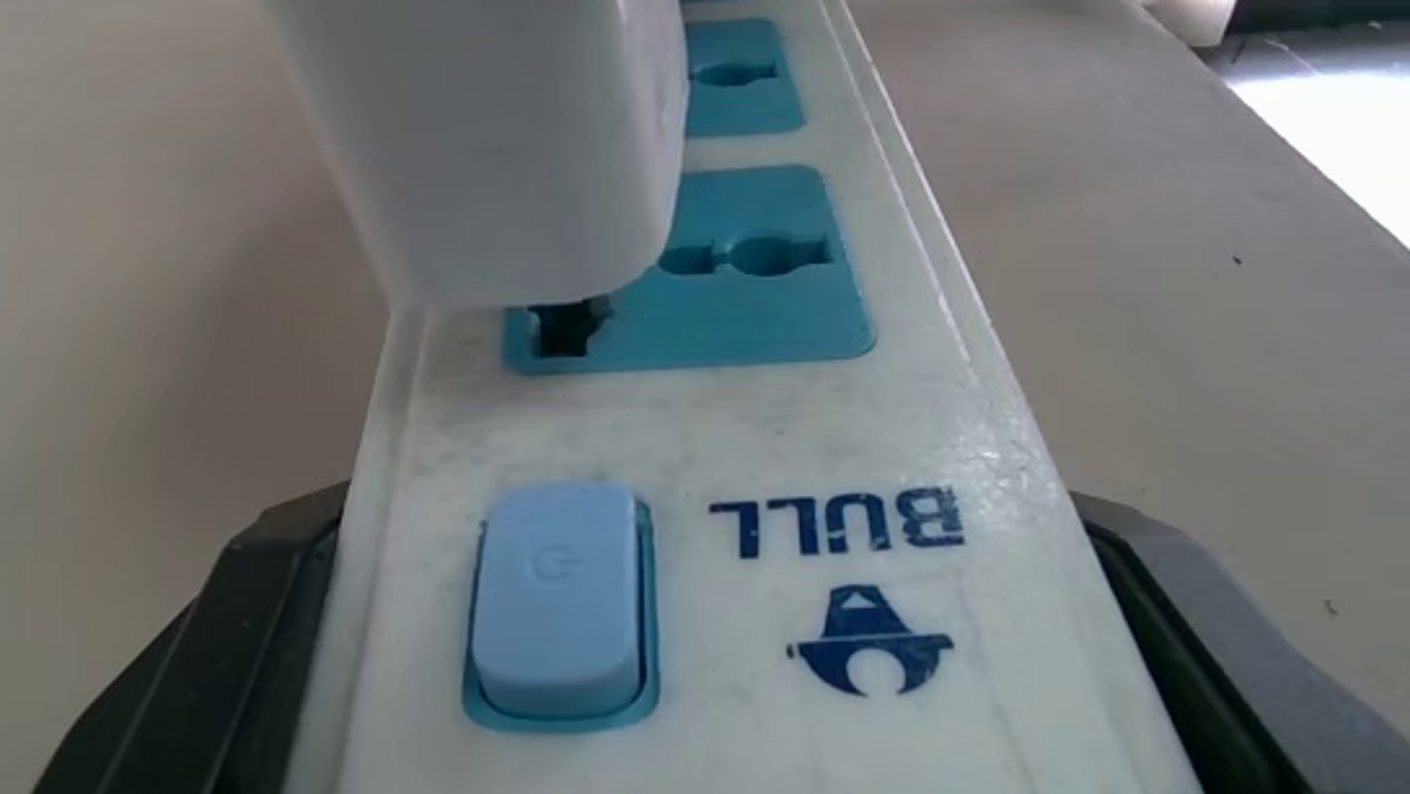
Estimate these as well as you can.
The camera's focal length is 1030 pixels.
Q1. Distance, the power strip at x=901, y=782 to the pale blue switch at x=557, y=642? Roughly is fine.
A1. 22 millimetres

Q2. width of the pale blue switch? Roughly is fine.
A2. About 11 millimetres.

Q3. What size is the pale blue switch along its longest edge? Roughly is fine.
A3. Roughly 16 millimetres at its longest.

